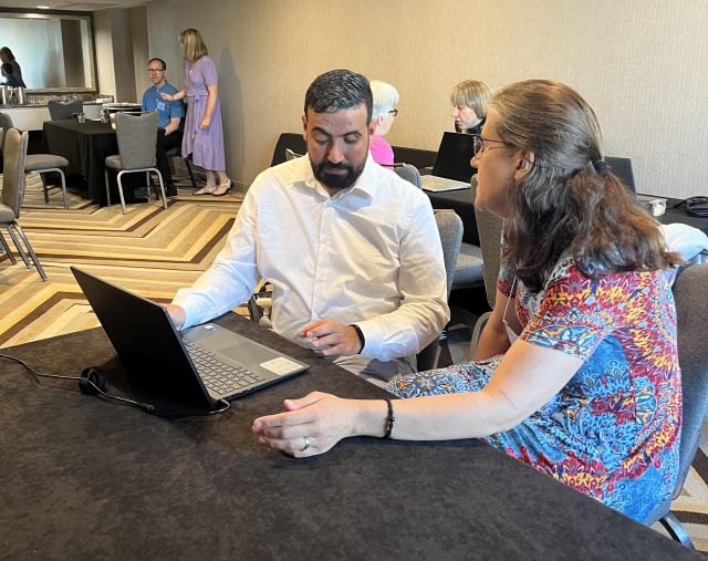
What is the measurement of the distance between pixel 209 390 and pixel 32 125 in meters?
9.58

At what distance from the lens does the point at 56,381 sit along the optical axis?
118cm

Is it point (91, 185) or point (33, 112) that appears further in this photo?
point (33, 112)

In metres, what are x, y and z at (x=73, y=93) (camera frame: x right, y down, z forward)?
(-4.63, -3.09, 10.92)

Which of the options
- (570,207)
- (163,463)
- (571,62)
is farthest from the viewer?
(571,62)

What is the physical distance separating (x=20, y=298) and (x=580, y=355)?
381cm

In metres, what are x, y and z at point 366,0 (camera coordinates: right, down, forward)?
(0.11, -2.33, 5.51)

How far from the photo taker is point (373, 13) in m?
5.47

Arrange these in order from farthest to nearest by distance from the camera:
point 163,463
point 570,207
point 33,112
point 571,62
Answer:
point 33,112
point 571,62
point 570,207
point 163,463

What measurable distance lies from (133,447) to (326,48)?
18.3 feet

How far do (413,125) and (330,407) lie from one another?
4.57 metres

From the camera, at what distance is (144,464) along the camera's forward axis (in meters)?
0.93

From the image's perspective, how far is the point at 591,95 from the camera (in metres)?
3.93

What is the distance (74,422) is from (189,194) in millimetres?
6661

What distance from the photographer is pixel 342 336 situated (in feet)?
4.57

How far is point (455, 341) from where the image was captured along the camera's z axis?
3330 mm

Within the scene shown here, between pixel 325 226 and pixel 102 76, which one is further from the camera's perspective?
pixel 102 76

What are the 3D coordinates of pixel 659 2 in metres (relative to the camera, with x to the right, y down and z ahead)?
(1.63, -1.48, 3.53)

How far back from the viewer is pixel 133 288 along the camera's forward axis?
4.16m

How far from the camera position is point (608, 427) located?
1148mm

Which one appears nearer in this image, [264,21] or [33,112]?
[264,21]

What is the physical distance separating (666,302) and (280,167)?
3.51 feet

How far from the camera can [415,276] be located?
1669 mm
